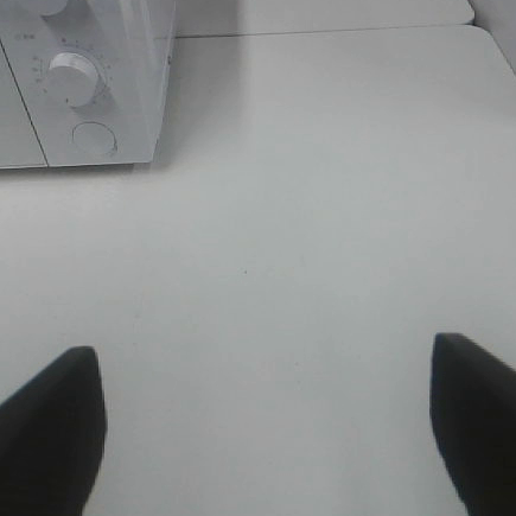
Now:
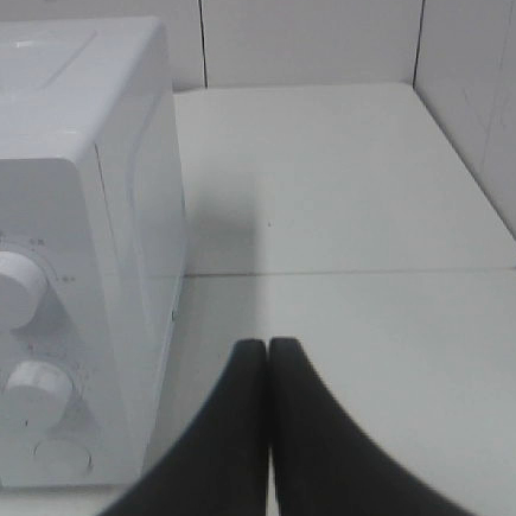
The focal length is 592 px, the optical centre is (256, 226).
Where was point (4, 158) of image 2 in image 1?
out of view
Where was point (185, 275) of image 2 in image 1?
[176, 36]
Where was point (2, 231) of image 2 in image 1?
out of view
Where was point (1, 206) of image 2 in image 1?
out of view
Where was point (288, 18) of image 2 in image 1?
out of view
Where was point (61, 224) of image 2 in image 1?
out of view
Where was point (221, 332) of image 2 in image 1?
[210, 73]
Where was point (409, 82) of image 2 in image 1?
out of view
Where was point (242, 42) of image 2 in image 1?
out of view
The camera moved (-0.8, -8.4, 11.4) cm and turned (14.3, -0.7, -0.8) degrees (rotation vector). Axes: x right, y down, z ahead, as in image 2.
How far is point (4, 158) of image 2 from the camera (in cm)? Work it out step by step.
Same point in image 1: out of view, so can't triangulate
Estimated depth ~ 24.6 cm
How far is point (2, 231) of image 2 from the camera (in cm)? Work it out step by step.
Same point in image 1: out of view, so can't triangulate
Estimated depth ~ 26.2 cm
